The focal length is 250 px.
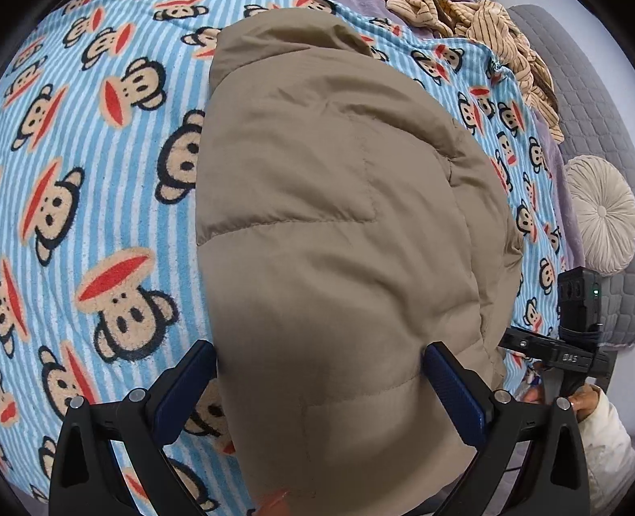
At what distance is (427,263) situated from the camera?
0.354 feet

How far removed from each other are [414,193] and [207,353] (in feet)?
0.407

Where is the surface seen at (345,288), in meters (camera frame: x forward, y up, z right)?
(0.097, -0.012, 0.011)

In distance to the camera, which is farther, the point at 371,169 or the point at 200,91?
the point at 200,91

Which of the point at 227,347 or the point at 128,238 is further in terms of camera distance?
the point at 128,238

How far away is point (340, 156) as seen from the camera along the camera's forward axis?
0.104 metres

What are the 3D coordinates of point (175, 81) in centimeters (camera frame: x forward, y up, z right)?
(16.0, 16.6, -13.1)

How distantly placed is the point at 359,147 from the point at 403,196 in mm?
30

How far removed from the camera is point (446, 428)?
0.341 feet

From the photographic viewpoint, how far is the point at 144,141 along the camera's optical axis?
15.3cm

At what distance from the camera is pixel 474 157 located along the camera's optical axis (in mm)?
132

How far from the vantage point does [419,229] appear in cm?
10.7

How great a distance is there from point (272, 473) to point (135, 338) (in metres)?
0.129

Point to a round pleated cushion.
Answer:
(599,213)

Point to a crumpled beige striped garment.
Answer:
(498,38)

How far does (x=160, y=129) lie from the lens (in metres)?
0.159

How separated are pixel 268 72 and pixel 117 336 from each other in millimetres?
199

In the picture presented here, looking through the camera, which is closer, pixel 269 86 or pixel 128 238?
pixel 269 86

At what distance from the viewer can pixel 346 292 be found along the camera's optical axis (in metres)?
0.097

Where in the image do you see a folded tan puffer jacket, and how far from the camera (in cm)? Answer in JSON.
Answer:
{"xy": [336, 236], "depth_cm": 9.9}
